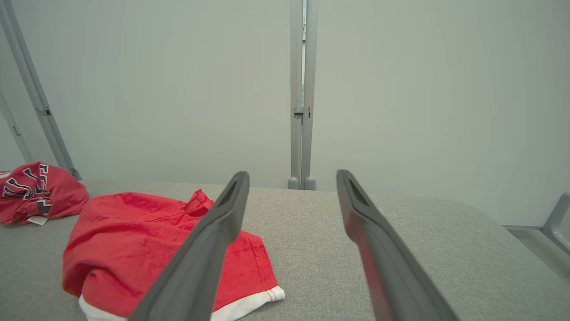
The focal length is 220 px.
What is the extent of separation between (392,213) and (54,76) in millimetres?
1128

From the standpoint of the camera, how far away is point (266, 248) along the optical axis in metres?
0.317

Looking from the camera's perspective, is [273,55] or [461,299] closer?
[461,299]

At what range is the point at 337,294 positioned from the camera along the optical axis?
26.1cm

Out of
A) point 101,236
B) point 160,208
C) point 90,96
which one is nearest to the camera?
point 101,236

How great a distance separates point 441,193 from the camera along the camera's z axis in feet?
2.436

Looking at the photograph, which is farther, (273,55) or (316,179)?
(316,179)

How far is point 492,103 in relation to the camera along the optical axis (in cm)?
61.7

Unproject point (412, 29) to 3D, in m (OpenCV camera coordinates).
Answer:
(0.340, -0.345, 0.575)

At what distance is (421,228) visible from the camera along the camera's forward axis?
37.5cm

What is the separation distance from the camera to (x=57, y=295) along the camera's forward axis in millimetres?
251

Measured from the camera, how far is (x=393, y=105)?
0.656 m

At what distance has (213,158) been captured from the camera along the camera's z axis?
31.05 inches

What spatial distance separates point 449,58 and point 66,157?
1.387 meters

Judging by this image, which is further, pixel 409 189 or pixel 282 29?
pixel 409 189

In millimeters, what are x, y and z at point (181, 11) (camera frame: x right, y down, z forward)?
(-297, -418, 613)

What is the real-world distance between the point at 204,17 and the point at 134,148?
1.732 feet

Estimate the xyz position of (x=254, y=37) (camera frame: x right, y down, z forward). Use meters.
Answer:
(-0.088, -0.346, 0.623)

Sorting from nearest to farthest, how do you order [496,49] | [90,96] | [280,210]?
[280,210] < [496,49] < [90,96]

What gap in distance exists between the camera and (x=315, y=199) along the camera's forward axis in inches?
17.66

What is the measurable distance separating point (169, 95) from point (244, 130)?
26.9cm

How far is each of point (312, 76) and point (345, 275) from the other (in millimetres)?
539

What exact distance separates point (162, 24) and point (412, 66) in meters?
0.732
